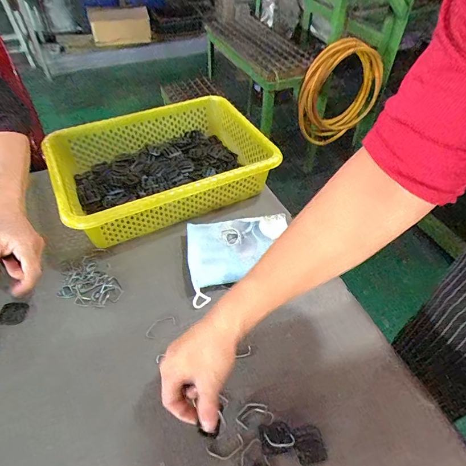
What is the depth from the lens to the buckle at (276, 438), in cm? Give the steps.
Edge pixels: (261, 445), (294, 437)
Real span across the line of sight ≈ 3.6 cm
Span in the image = √((294 - 261)² + (445 - 437)²) = 34 px
Focal length ≈ 340 px
Depth = focal length · real span / span in the image = 340 · 3.6 / 34 = 36.0 cm
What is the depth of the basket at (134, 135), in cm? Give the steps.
Edge pixels: (57, 206), (280, 150)
Real span across the line of sight ≈ 41.1 cm
Span in the image = √((280 - 57)² + (206 - 150)²) = 230 px
Depth = focal length · real span / span in the image = 340 · 41.1 / 230 = 60.8 cm
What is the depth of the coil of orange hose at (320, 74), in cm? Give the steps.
Edge pixels: (368, 45), (306, 139)
Real span across the line of sight ≈ 44.2 cm
Span in the image = √((368 - 306)² + (139 - 45)²) = 113 px
Depth = focal length · real span / span in the image = 340 · 44.2 / 113 = 133.0 cm
